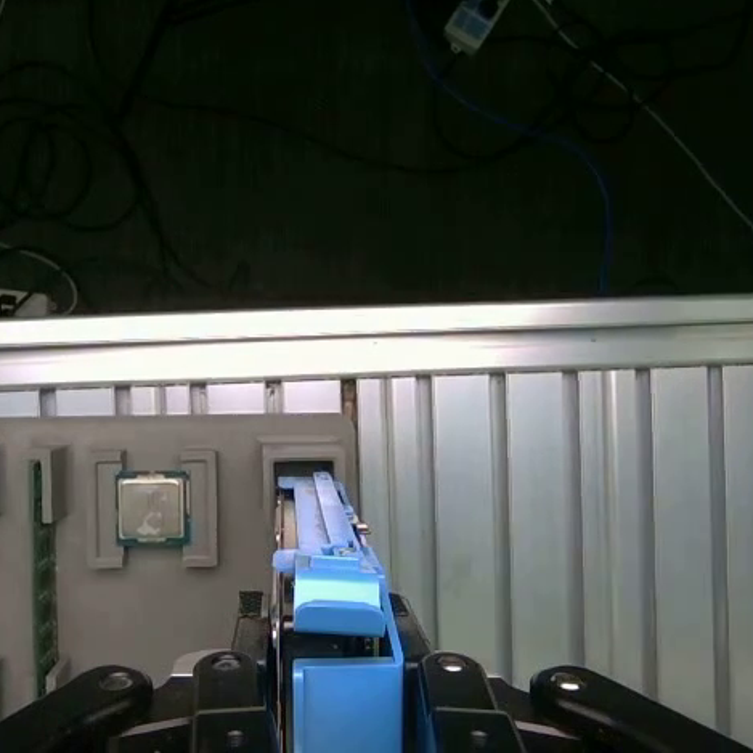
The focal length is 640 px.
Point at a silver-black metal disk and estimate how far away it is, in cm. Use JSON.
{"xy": [286, 527], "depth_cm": 19.7}
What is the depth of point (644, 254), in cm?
117.6
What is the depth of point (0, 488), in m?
0.32
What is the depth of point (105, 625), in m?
0.33
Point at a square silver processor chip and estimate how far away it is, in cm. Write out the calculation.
Pixel: (153, 509)
Edges: (116, 507), (188, 507)
Apparent span = 188 - 116 = 72 px
True span ≈ 3.6 cm
Distance from the camera = focal length · true span / apparent span = 640 · 3.6 / 72 = 32.0 cm
